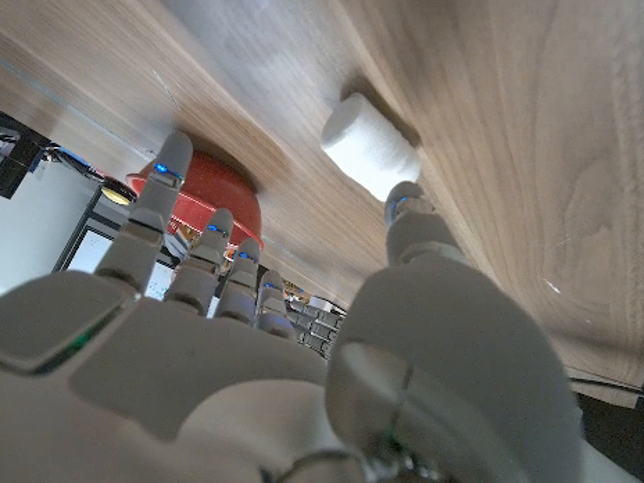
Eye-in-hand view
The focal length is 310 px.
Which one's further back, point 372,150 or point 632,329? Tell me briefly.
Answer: Point 632,329, by depth.
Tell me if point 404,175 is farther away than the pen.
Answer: I'd need a view that shows the pen, and this one doesn't.
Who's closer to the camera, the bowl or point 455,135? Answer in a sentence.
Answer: Point 455,135 is closer to the camera.
